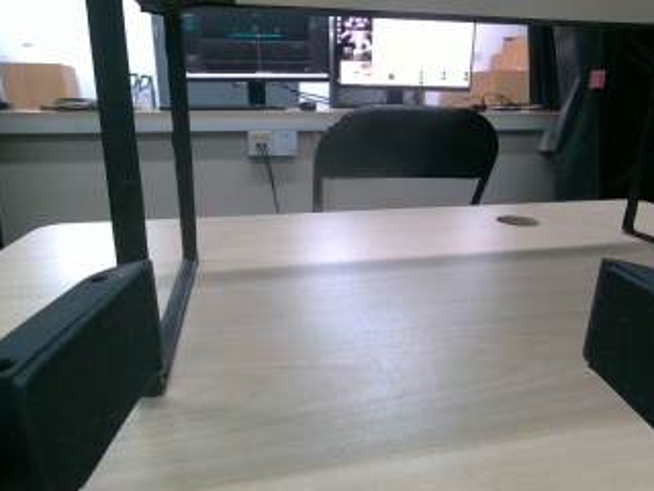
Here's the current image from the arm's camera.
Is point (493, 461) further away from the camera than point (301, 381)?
no
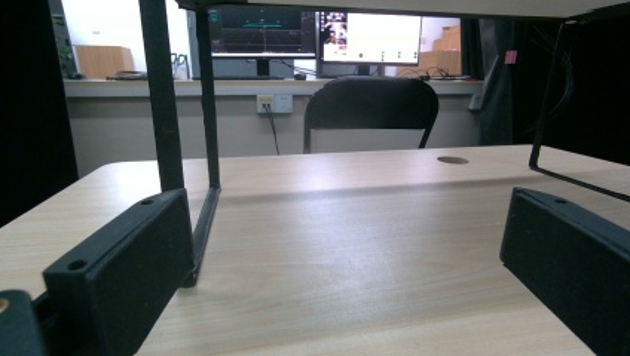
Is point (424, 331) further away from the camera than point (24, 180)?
no
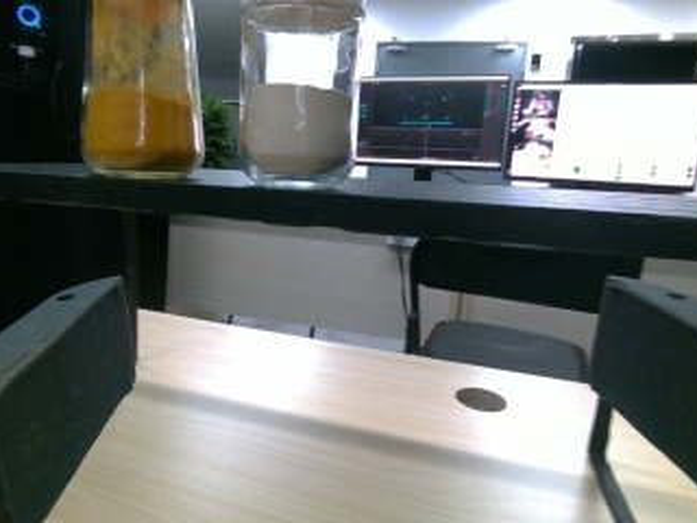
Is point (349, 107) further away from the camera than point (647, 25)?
no
